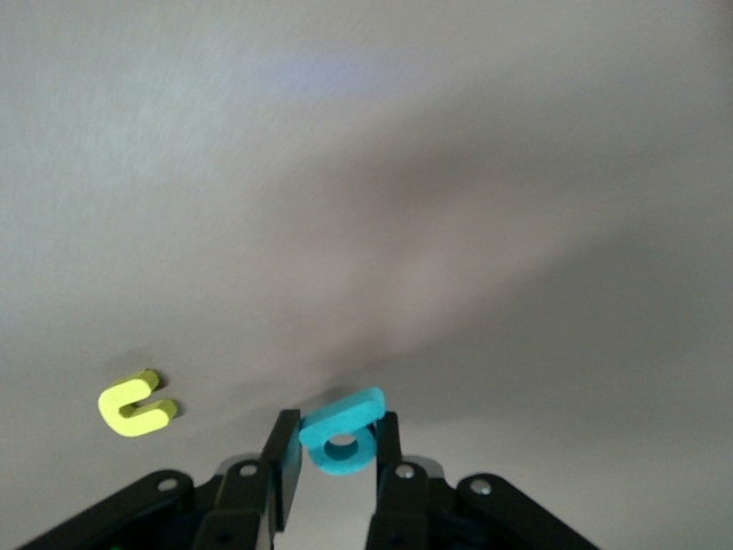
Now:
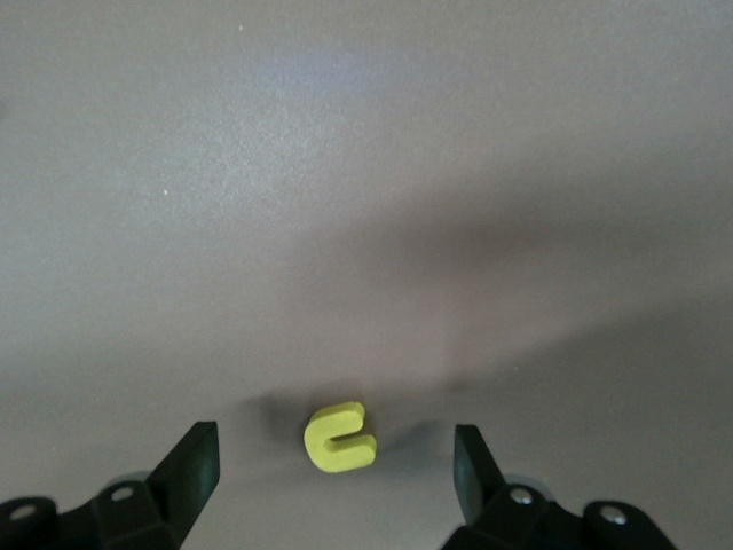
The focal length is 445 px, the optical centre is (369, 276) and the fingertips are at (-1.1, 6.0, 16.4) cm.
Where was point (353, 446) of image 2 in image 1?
[147, 411]
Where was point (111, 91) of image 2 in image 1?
out of view
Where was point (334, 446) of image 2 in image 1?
[130, 412]
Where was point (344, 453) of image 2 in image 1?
[139, 418]
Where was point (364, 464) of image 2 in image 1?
[158, 428]
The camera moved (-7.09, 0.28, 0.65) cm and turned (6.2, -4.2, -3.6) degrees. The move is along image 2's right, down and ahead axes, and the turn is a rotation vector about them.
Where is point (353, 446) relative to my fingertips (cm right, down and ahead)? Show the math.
Match in image 1: (147, 411)
Lens distortion: small
Corrected for the turn = (147, 411) rotated by (-6.2, 4.2, 3.6) degrees = (170, 446)
Parallax in x = 170 - 353 = -183 px
Pixels from centre = 170 - 369 = -199 px
Depth = (focal length × move right - pixels from centre × move ahead) / parallax = (445 × (-7.09) - (-199) × 0.65) / (-183) = (-3155.05 - (-129.35)) / (-183) = -3025.7 / (-183) = 16.5 cm
Right of the camera = (x - centre x) × depth / focal length = (353 - 369) × 16.5 / 445 = -0.6 cm
Down from the camera = (y - centre y) × depth / focal length = (446 - 276) × 16.5 / 445 = 6.3 cm
From the fingertips = (right, down, depth) - fingertips = (-0.6, 6.3, 16.5) - (-1.1, 6.0, 16.4) = (0.5, 0.3, 0.1) cm
Would the fingertips close on that exact spot? yes
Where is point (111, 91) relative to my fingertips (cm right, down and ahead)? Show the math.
Match in image 1: out of view, so can't triangulate
Depth ≈ 15.6 cm
Right of the camera ≈ -9.2 cm
Down from the camera ≈ -6.6 cm
From the fingertips = (right, down, depth) - fingertips = (-9.2, -6.6, 15.6) - (-1.1, 6.0, 16.4) = (-8.1, -12.6, -0.8) cm
Would the fingertips close on that exact spot? no
